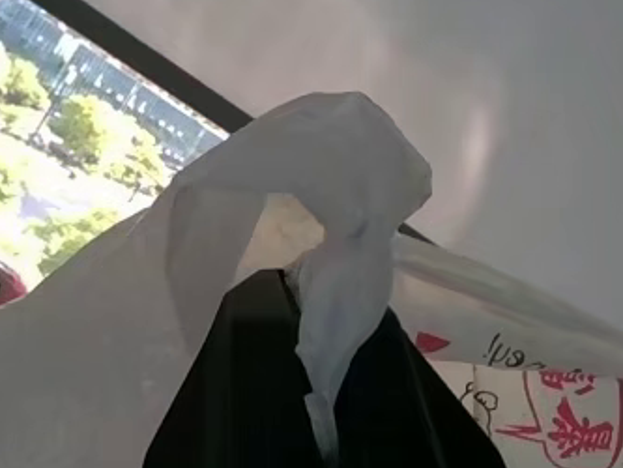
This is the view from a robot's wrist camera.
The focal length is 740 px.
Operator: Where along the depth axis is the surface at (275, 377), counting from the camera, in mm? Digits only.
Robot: 68
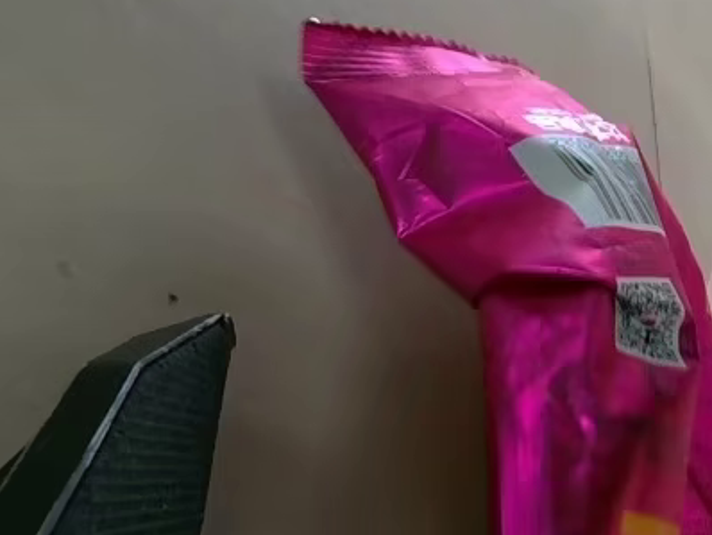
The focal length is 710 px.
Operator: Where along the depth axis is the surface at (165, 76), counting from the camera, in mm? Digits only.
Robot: 126
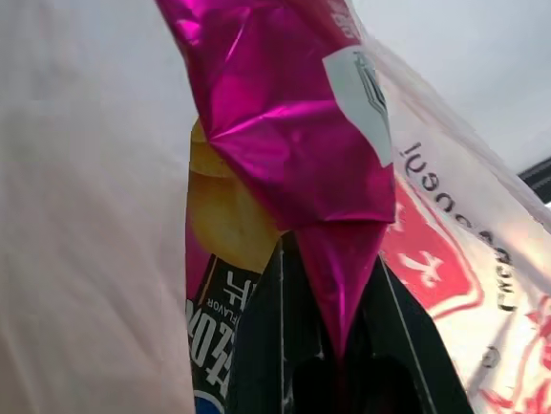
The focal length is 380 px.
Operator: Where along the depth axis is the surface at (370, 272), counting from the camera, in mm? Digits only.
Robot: 67
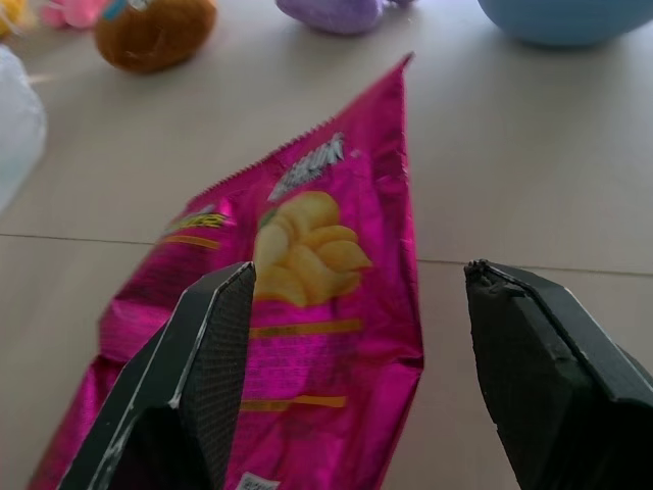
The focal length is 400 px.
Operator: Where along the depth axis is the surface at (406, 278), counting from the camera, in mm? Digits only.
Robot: 105
